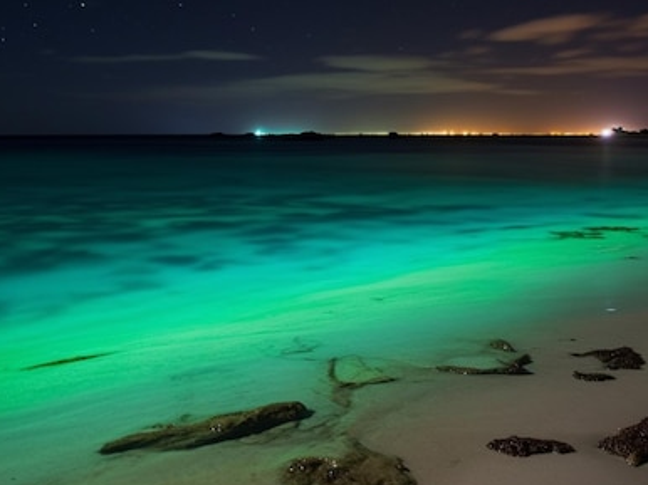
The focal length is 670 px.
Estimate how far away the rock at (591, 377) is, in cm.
573.4
